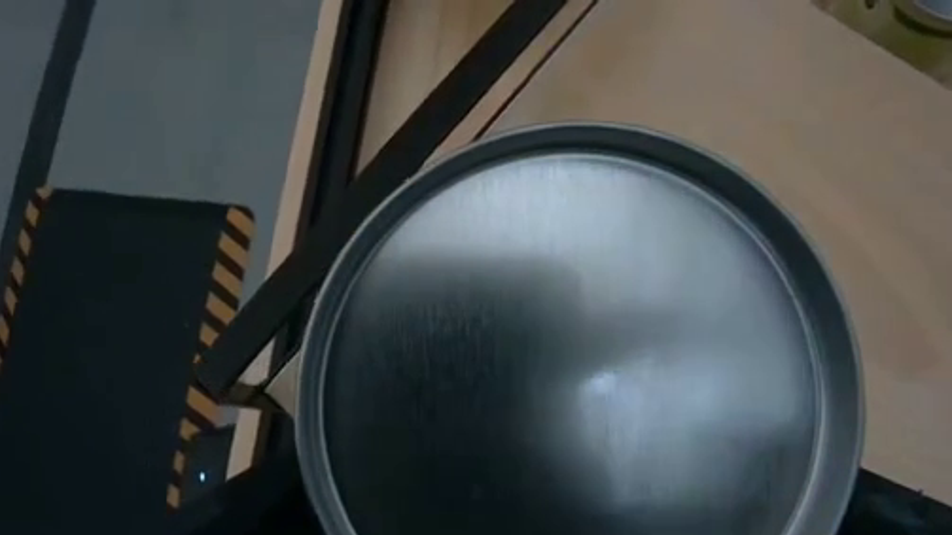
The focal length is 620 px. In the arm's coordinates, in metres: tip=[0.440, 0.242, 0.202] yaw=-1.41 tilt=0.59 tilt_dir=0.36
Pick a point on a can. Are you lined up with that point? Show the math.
Can: pixel (939, 34)
Where the gripper would land: (560, 452)
Gap right in the picture ≈ 0.150 m
Gap up in the picture ≈ 0.167 m
Picture right, in the arm's axes = (cos(yaw), sin(yaw)) = (cos(-1.41), sin(-1.41)) = (0.160, -0.987)
Picture up, in the arm's axes = (-sin(yaw), cos(yaw)) = (0.987, 0.160)
Move = gap right · picture right + gap up · picture up = 0.150 · (0.160, -0.987) + 0.167 · (0.987, 0.160) = (0.189, -0.121) m
Target = tip + move = (0.440, 0.242) + (0.189, -0.121) = (0.629, 0.121) m
Distance to move = √(0.189² + (-0.121)²) = 0.224 m
Lined up (within 0.02 m)? 0.224 ≥ 0.02, so no
